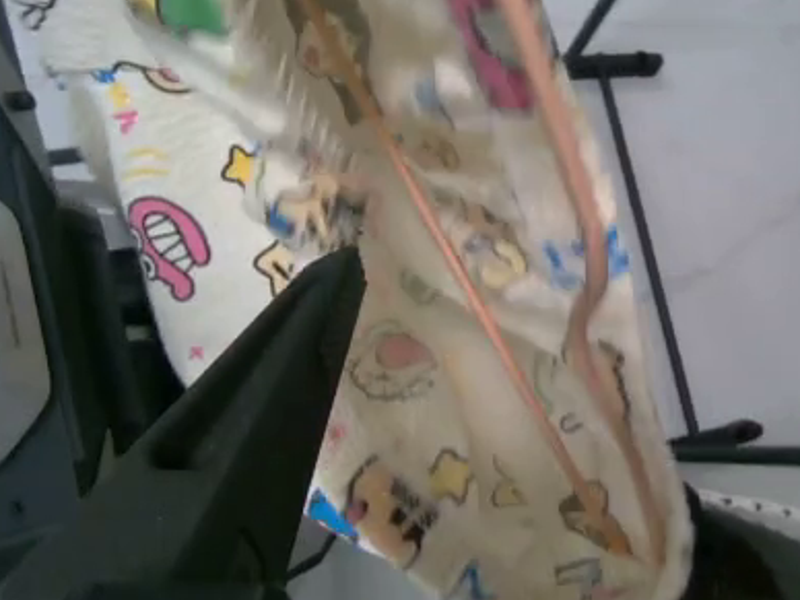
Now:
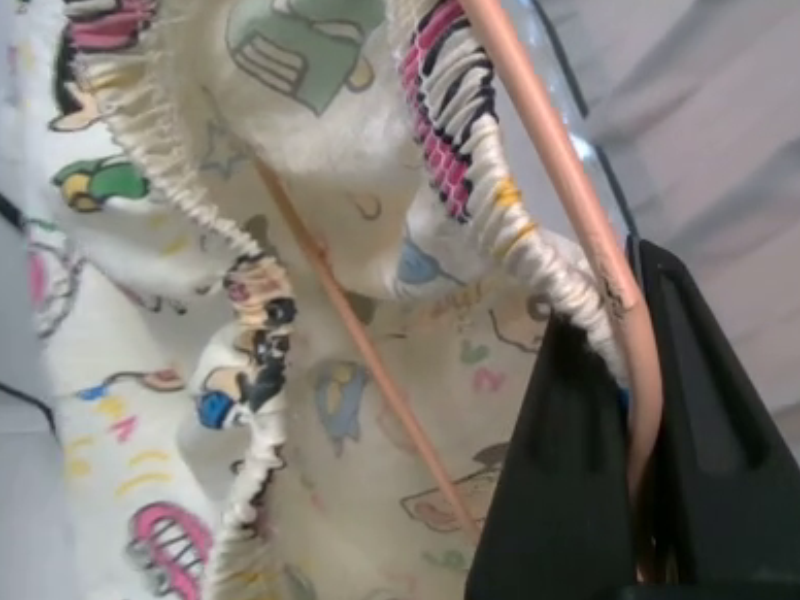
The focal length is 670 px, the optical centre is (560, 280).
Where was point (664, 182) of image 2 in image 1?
out of view
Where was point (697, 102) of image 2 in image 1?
out of view
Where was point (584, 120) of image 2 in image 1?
out of view
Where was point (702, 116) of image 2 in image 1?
out of view
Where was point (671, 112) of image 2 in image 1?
out of view
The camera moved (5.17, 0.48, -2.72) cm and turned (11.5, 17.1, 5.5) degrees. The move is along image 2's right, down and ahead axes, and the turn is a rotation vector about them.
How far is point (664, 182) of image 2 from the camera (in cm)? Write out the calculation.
Match in image 1: out of view, so can't triangulate
Depth by eye ≈ 165.7 cm
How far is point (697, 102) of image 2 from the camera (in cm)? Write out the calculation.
Match in image 1: out of view, so can't triangulate
Depth by eye ≈ 156.0 cm
